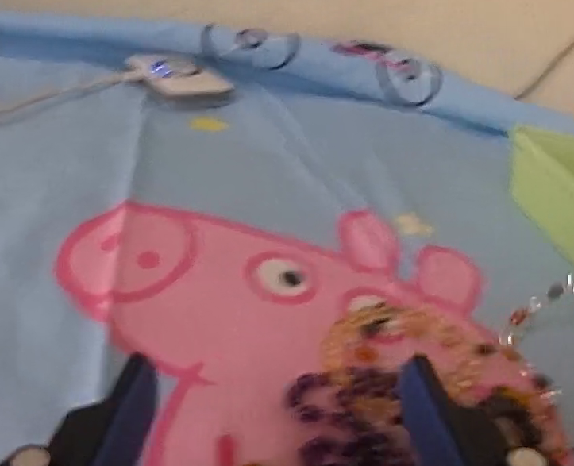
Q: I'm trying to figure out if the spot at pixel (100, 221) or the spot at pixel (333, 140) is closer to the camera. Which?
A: spot at pixel (100, 221)
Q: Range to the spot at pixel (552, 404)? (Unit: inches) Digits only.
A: 8
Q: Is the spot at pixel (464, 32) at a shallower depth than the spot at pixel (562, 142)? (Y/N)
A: N.
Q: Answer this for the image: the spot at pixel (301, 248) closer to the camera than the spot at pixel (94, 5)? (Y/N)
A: Y.
